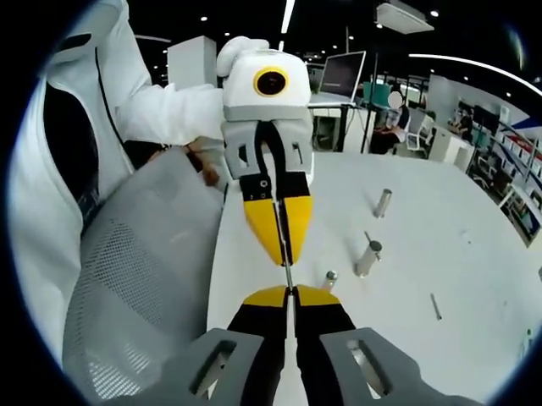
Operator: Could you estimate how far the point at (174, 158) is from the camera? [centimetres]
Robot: 27.0 cm
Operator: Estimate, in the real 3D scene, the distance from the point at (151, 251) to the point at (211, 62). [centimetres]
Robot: 518.2 cm
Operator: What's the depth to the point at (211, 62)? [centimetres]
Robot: 327.4 cm
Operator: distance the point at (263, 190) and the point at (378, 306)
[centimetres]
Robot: 22.7 cm
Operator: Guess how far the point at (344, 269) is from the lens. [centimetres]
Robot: 25.6 cm
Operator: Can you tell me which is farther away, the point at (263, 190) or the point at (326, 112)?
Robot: the point at (326, 112)
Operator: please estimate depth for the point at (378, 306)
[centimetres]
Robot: 20.1 cm
